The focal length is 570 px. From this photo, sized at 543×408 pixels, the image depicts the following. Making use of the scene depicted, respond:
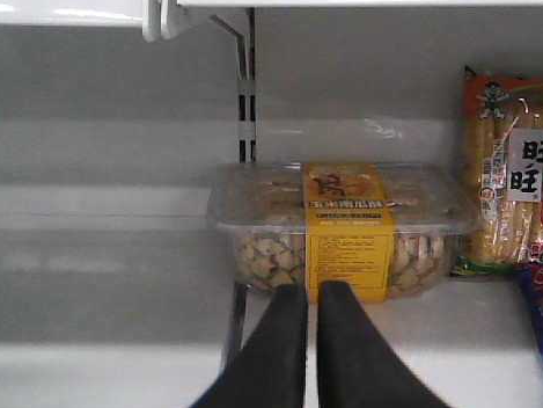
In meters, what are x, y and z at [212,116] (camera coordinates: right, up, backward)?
(-0.062, 0.092, -0.602)

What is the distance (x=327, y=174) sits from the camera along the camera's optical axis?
556mm

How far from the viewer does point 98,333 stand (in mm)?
492

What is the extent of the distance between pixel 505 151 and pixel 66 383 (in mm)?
429

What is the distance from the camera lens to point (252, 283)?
523 millimetres

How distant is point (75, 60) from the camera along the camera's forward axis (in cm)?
58.8

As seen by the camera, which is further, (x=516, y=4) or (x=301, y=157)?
(x=301, y=157)

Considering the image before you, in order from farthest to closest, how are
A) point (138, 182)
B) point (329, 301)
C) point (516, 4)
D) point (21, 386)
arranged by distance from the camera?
1. point (138, 182)
2. point (21, 386)
3. point (516, 4)
4. point (329, 301)

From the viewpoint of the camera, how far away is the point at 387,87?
1.892ft

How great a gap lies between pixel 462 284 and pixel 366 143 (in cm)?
17.6

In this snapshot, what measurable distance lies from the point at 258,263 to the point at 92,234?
0.24 m

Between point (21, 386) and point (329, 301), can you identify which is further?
point (21, 386)

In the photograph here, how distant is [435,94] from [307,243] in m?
0.23

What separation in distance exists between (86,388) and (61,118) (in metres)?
0.30

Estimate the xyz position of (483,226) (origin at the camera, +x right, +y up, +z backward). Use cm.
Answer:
(20.5, -2.2, -53.9)

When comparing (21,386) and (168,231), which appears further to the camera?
(168,231)

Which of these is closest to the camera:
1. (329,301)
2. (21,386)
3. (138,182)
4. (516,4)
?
(329,301)

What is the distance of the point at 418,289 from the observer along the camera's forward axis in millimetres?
514

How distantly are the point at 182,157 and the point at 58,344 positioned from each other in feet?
0.76

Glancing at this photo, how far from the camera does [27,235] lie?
2.150 ft

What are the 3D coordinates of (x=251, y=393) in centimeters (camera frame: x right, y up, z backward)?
(-0.2, -2.5, -7.6)

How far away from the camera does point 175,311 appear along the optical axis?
0.52m

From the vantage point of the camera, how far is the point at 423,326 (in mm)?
482
